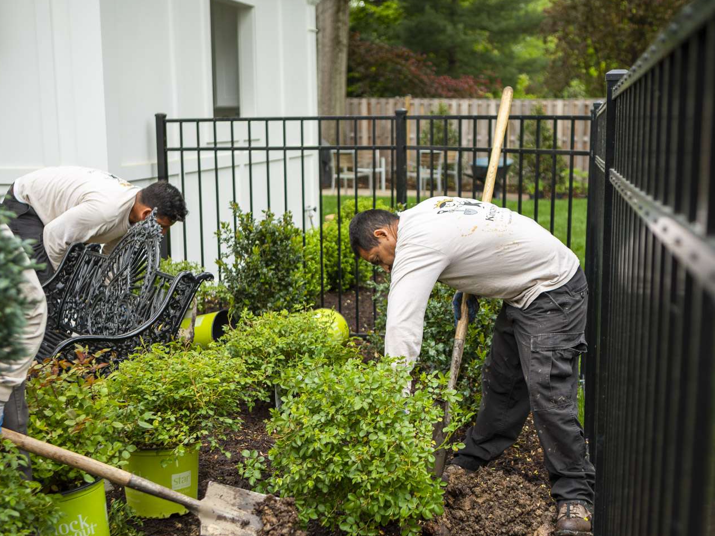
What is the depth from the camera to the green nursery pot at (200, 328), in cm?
647.7
